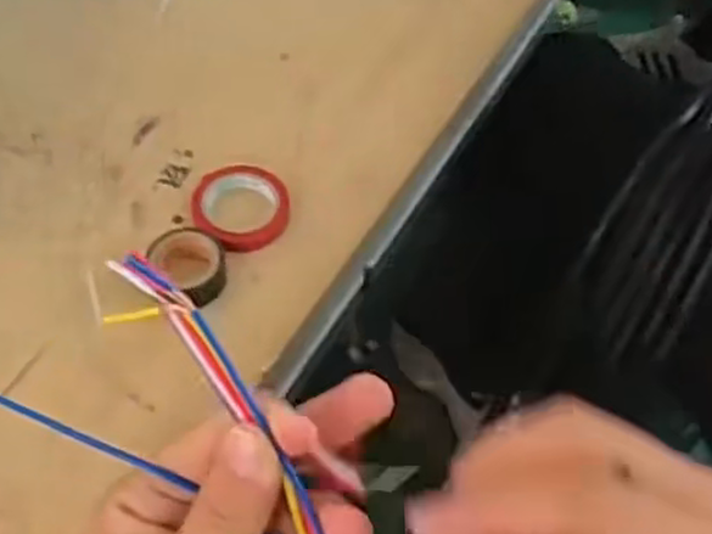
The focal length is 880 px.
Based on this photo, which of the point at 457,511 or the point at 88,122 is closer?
the point at 457,511

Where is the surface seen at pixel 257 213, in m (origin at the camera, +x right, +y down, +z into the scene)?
(-0.056, -0.030, 0.485)

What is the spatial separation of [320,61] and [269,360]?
8.58 inches

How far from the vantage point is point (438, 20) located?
0.590 meters

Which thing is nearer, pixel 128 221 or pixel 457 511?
pixel 457 511

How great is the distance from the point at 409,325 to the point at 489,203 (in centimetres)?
19.6

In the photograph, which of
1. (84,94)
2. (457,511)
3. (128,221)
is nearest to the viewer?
(457,511)

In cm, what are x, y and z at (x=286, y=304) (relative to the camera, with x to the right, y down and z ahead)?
(-3.8, 1.9, 46.1)

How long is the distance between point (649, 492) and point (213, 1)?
472 millimetres

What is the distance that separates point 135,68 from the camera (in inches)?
22.00

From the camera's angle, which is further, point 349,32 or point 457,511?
point 349,32

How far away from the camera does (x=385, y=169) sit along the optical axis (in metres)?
0.516

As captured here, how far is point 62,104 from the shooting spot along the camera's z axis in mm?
538

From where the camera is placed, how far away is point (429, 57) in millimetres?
568

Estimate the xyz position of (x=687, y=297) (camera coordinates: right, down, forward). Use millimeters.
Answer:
(244, 21, 694)

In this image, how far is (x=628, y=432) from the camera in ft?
0.751

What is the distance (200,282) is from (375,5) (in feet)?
0.838

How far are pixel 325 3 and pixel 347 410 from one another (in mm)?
402

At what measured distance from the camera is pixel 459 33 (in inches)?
22.98

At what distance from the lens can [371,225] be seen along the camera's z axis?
1.620 ft

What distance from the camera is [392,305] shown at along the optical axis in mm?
1236

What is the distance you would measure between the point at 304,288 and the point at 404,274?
77.7cm

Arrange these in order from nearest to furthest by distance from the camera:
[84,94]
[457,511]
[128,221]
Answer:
[457,511] → [128,221] → [84,94]
